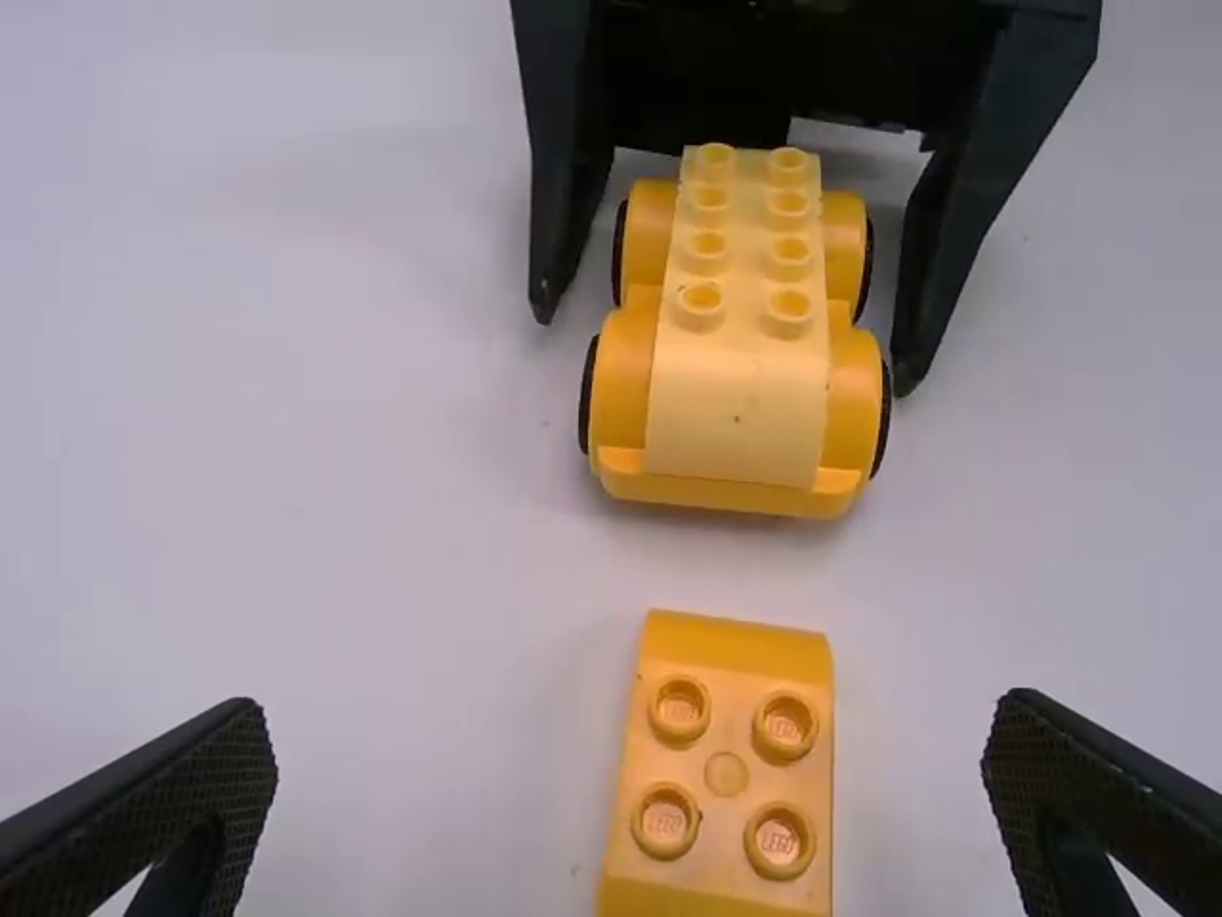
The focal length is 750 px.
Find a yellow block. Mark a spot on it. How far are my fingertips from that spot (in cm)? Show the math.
Where the fingertips would meet: pixel (631, 736), depth ≈ 9.5 cm
Yellow block: pixel (722, 803), depth ≈ 10.8 cm
Ahead = object depth - fingertip depth = 10.8 - 9.5 = 1.3 cm
Right of the fingertips ≈ 1.3 cm
Down from the fingertips ≈ 1.5 cm
Total distance = √(ahead² + right² + down²) = √(1.3² + 1.3² + 1.5²) = 2.4 cm
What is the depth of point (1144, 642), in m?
0.143
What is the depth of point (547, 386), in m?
0.182
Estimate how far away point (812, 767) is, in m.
0.112
